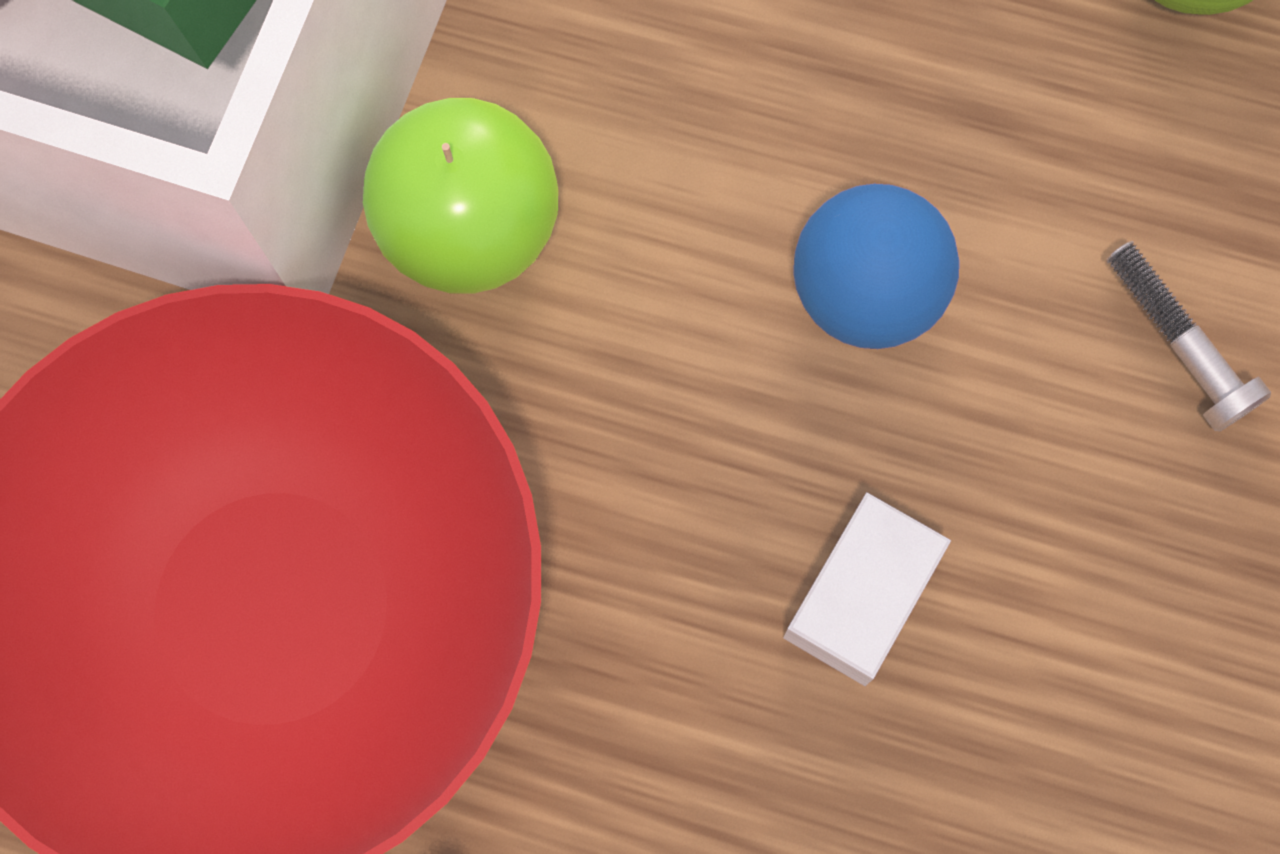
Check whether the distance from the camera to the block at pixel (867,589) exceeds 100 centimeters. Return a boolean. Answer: false
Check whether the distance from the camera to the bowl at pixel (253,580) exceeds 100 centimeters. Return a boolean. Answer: false
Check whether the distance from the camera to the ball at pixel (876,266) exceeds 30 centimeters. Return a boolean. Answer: true
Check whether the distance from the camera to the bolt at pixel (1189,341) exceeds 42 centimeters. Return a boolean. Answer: true
